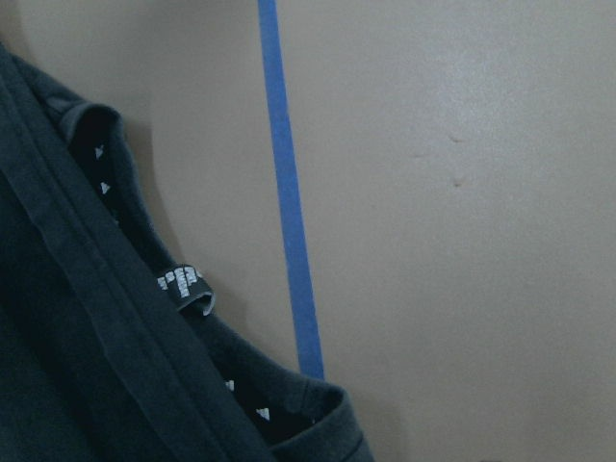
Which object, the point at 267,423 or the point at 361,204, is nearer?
the point at 267,423

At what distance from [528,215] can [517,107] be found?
5.1cm

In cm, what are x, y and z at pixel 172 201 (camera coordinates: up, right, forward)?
(1.4, -6.7, 21.7)

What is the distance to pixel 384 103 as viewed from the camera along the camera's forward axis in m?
0.213

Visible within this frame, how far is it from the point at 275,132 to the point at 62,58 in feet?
0.472

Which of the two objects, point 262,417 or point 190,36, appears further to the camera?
point 190,36

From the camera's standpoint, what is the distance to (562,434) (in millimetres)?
159

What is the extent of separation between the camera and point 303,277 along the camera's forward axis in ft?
0.636

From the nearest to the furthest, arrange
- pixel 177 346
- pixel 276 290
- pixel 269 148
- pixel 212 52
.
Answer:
1. pixel 177 346
2. pixel 276 290
3. pixel 269 148
4. pixel 212 52

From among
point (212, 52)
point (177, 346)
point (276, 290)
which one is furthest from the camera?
point (212, 52)

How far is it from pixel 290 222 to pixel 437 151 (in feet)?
0.242

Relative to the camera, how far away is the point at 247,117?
223 millimetres

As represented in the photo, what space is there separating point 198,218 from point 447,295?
0.384ft

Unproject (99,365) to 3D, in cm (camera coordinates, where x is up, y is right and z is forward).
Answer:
(-5.6, -8.7, 18.4)

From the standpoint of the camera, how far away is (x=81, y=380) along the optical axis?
0.185 meters

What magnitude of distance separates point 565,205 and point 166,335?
0.170 meters

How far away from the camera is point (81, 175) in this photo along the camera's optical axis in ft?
0.694

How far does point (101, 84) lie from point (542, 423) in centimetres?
26.5

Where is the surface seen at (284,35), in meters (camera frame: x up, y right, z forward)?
(0.103, -0.013, 0.235)

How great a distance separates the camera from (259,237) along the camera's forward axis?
203 mm

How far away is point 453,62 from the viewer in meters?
0.213

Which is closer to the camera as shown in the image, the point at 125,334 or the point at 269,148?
the point at 125,334

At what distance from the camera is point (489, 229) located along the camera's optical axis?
18.6 cm
